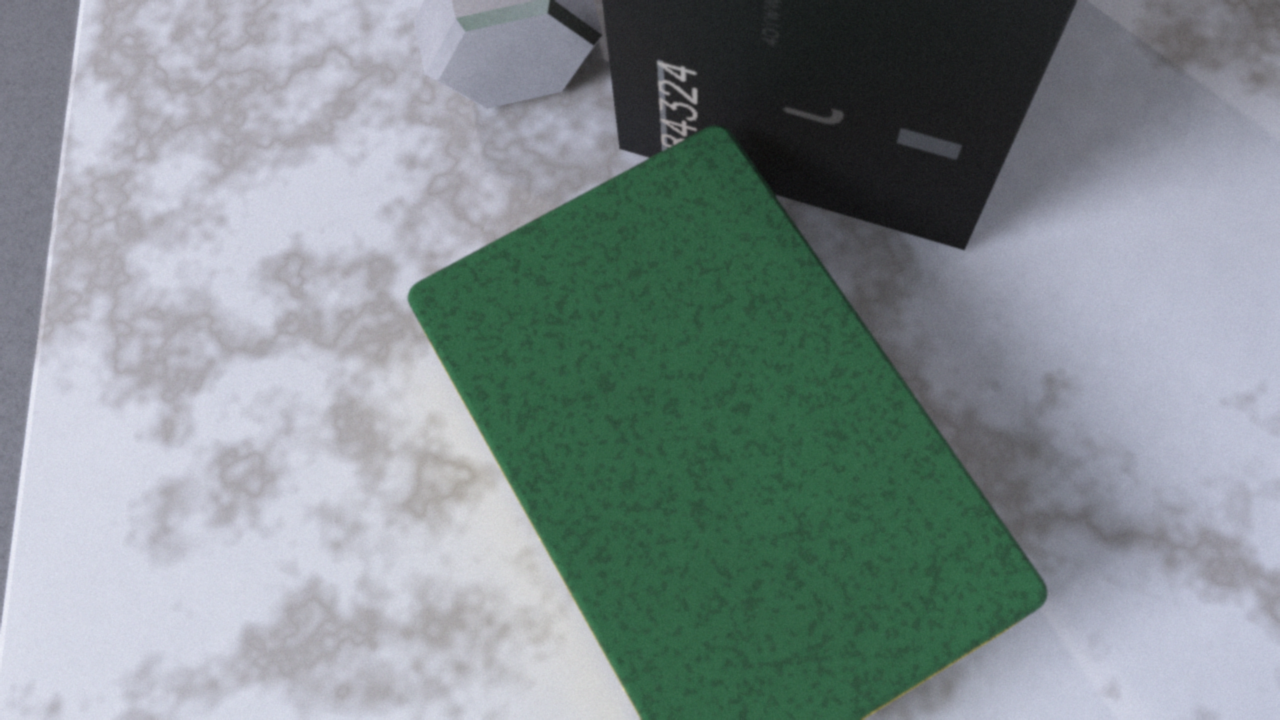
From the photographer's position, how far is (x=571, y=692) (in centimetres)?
22.9

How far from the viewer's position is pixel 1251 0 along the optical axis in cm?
27.2

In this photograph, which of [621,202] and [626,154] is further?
[626,154]

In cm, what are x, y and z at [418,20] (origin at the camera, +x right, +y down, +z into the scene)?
(-4.4, -6.7, 25.8)

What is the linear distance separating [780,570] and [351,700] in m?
0.082

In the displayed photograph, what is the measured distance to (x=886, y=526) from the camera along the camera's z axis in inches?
8.17

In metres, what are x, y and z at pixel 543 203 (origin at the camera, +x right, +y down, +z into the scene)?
(-0.020, -0.032, 0.263)

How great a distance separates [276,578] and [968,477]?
0.410 feet

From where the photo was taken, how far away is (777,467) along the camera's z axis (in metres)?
0.212

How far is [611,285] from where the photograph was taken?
224mm

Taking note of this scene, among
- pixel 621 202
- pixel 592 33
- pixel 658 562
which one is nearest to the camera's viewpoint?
pixel 658 562

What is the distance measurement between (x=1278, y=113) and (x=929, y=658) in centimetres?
14.2

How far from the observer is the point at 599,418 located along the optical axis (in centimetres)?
21.6

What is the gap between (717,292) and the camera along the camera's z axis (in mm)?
223

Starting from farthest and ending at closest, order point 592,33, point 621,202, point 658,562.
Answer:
1. point 592,33
2. point 621,202
3. point 658,562

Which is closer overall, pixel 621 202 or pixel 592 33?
pixel 621 202

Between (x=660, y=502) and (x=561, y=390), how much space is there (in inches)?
1.00

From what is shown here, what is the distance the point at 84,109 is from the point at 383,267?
76mm

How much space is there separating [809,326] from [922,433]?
26mm

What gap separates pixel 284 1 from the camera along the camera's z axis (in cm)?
28.2

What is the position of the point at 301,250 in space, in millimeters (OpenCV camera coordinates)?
(-68, -22, 261)

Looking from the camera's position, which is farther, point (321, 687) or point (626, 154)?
point (626, 154)

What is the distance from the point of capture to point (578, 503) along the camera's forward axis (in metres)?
0.211
